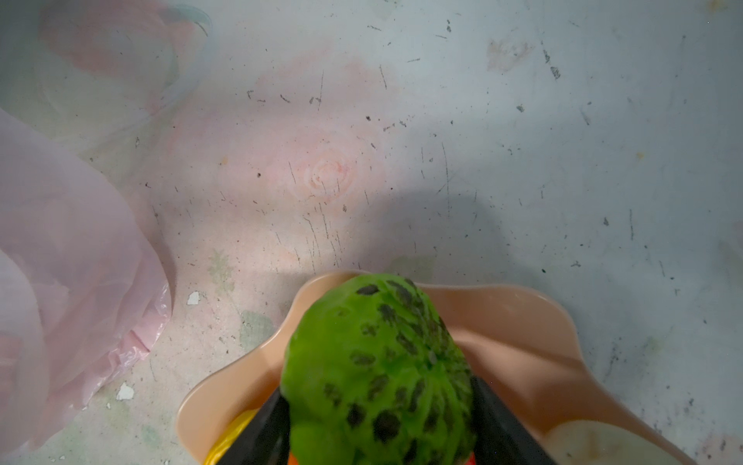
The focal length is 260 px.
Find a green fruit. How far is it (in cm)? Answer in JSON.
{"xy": [377, 390], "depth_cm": 6.8}
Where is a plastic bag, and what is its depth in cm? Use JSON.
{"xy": [83, 283], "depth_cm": 15.8}
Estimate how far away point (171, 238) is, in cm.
21.7
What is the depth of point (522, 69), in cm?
18.4
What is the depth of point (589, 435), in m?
0.11
